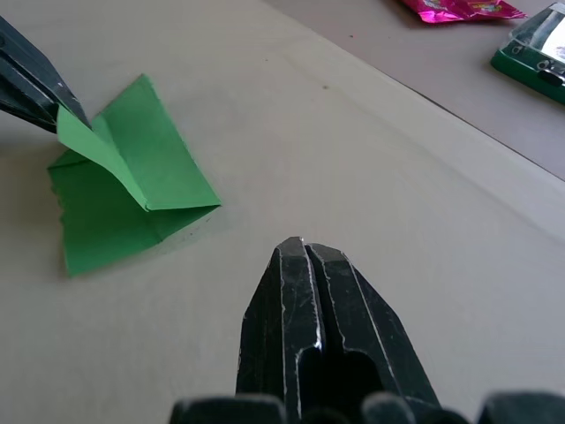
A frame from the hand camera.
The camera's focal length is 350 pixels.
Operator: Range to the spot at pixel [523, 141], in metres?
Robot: 0.229 m
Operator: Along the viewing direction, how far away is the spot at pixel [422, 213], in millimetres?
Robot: 177 mm
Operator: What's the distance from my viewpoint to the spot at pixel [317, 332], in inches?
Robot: 2.4 in
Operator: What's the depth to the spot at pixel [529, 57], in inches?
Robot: 10.8 in
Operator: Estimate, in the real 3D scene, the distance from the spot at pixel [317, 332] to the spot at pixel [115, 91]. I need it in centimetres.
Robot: 20.9 cm
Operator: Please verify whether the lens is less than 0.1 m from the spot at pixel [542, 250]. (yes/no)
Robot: no
